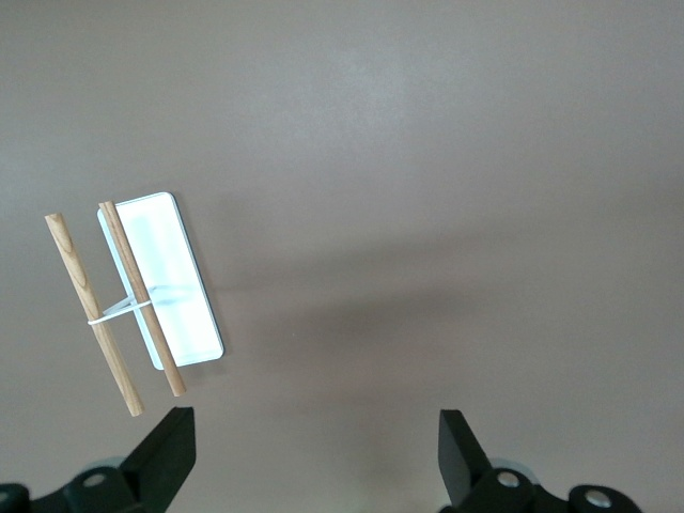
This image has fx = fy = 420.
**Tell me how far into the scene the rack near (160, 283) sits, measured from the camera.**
about 57cm

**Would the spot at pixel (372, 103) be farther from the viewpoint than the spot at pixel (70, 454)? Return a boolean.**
false

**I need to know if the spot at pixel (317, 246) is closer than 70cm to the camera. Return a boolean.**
true

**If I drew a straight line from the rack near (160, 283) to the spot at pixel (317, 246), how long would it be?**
about 22cm

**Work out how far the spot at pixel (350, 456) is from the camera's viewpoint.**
about 62cm

